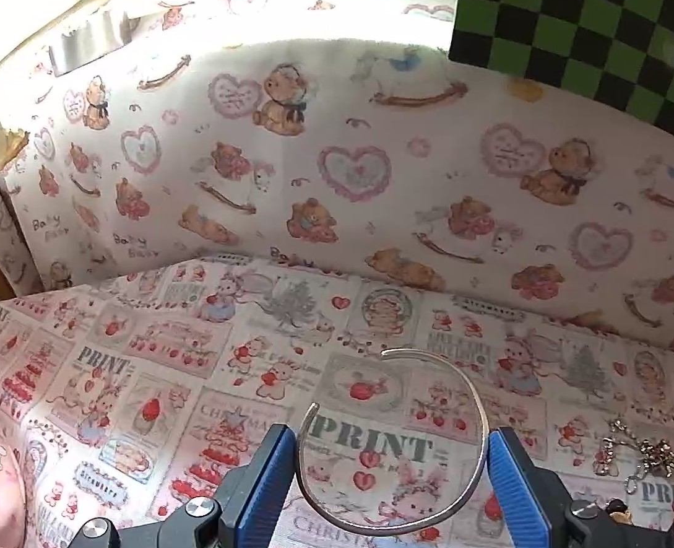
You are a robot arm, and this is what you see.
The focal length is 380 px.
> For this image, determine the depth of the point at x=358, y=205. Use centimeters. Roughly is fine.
Close to 19 centimeters.
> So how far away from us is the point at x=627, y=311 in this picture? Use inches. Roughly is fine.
The camera is 7 inches from the point at x=627, y=311.
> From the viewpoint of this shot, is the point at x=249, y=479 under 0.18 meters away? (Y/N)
Y
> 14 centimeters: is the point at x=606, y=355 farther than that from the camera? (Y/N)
Y
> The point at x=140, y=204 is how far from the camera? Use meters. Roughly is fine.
Roughly 0.23 meters from the viewpoint.
